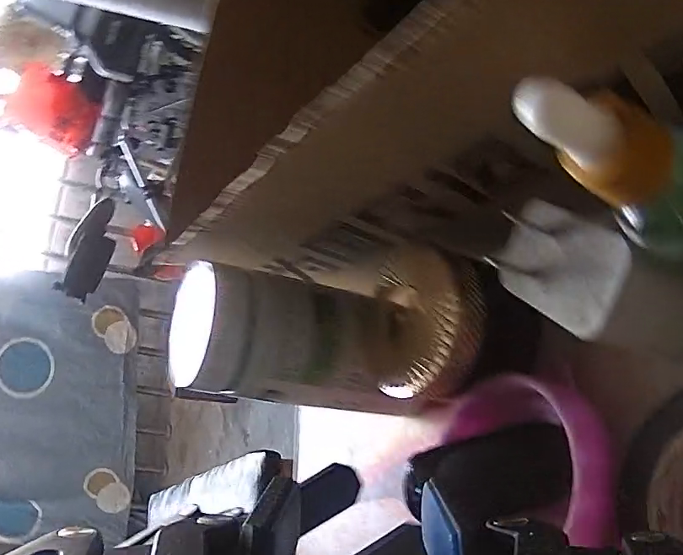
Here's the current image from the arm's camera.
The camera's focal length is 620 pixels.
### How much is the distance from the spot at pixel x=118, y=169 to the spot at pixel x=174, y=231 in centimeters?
That's roughly 186.4 cm.

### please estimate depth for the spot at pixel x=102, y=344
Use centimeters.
I'd say 230.9 cm.

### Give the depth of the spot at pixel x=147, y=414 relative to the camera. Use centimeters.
Somewhere near 234.9 cm.

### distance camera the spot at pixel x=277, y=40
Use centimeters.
Its depth is about 35.7 cm.

